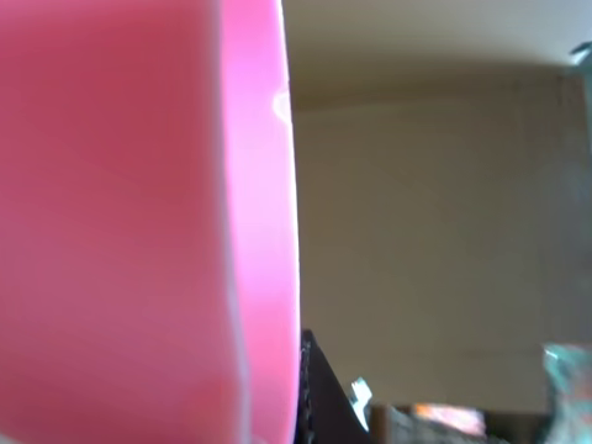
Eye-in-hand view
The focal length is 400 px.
### Estimate, in the real 3D scene, the distance from point 38,326 to point 501,209. [centimetres]
103.3 cm

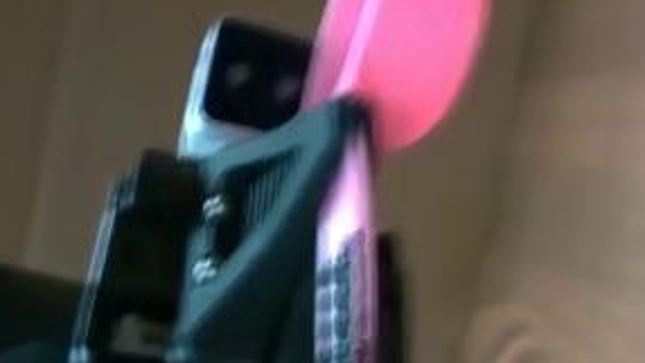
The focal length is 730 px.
### Estimate, in the real 3D scene, the distance from point 253,251 to point 508,235. [centimetres]
81.7 cm

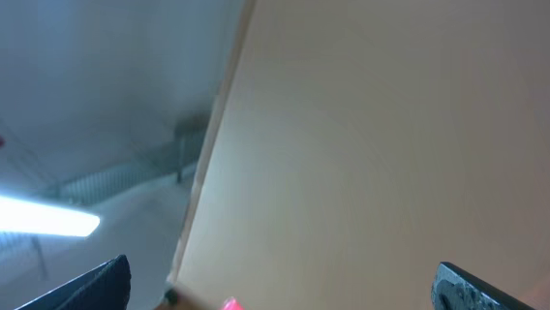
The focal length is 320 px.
### Estimate, in the real 3D scene, the distance from point 121,169 to point 168,217. [centimetres]
68.5 cm

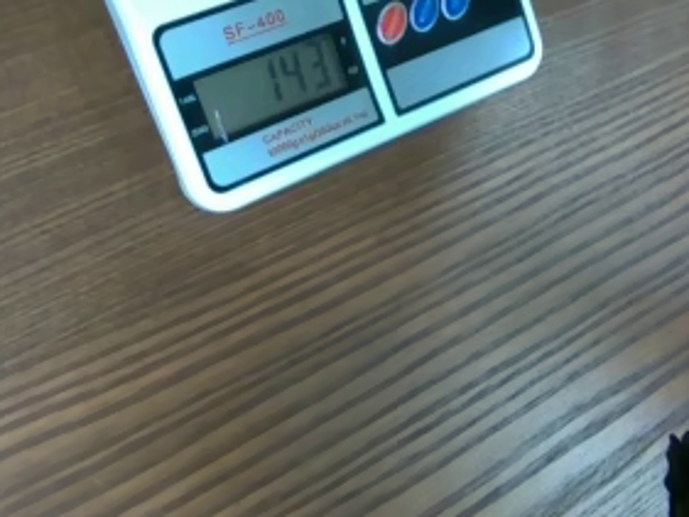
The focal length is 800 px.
### Estimate, in the real 3D scene, the distance from point 479,72 to point 23,229. [centimetres]
16.8 cm

